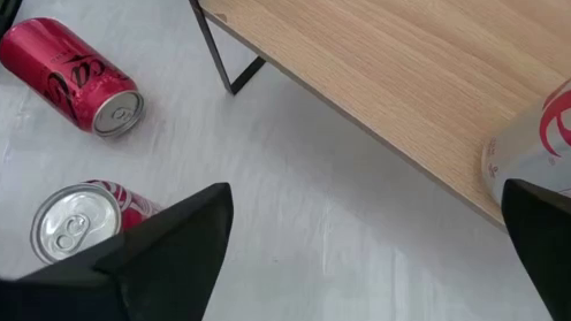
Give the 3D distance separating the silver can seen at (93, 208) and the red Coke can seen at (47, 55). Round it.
7 inches
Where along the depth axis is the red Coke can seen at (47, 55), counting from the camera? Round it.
13 inches
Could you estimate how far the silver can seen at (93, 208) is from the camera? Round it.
9 inches
